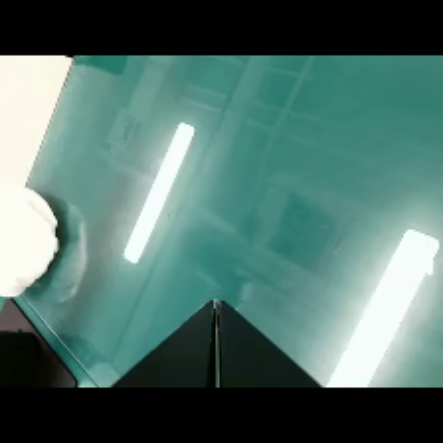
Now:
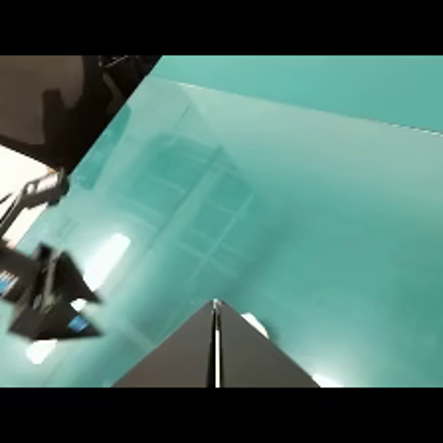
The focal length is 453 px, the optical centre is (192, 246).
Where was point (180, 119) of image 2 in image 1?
out of view
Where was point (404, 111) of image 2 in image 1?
out of view
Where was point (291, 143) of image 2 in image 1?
out of view
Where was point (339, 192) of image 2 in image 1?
out of view
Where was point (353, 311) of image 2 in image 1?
[406, 136]
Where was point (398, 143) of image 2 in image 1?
out of view
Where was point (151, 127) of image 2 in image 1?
out of view
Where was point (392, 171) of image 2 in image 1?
out of view
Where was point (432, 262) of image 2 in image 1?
out of view
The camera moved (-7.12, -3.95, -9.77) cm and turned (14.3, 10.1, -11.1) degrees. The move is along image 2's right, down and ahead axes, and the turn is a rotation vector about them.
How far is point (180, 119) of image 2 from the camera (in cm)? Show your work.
Match in image 1: out of view, so can't triangulate
Estimated depth ≈ 88.9 cm
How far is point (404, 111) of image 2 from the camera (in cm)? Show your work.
Match in image 1: out of view, so can't triangulate
Estimated depth ≈ 65.2 cm
